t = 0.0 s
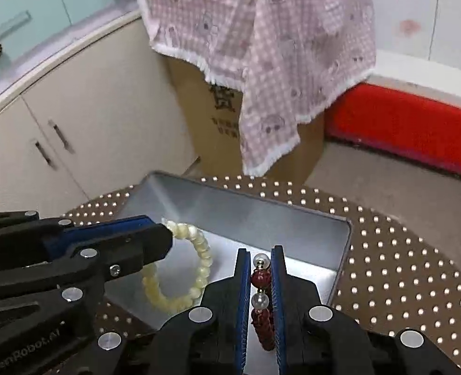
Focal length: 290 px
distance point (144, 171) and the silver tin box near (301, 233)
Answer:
~98 centimetres
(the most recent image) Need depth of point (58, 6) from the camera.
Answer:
~64 centimetres
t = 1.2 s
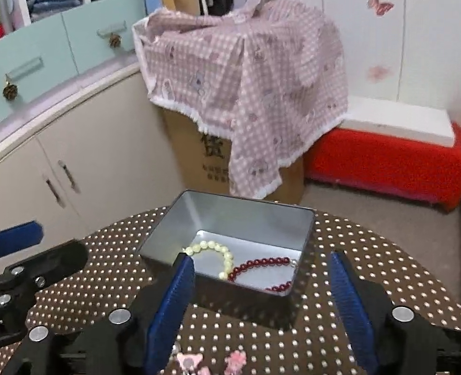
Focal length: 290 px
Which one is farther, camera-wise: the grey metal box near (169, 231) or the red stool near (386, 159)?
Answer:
the red stool
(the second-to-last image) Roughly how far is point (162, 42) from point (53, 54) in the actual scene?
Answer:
~35 centimetres
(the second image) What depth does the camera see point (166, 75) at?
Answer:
~94 centimetres
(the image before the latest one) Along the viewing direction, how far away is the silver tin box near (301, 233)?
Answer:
~17 centimetres
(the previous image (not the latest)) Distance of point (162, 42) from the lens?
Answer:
~82 centimetres
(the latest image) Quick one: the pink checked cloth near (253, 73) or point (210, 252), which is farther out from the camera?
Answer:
the pink checked cloth near (253, 73)
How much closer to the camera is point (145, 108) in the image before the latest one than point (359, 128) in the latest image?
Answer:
19 centimetres
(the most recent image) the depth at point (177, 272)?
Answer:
~10 centimetres
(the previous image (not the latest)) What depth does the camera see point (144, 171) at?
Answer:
~107 centimetres
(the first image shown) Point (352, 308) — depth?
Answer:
~17 centimetres
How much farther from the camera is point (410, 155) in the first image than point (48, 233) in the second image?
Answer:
28 centimetres
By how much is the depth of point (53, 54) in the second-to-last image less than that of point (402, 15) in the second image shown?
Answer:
28 centimetres
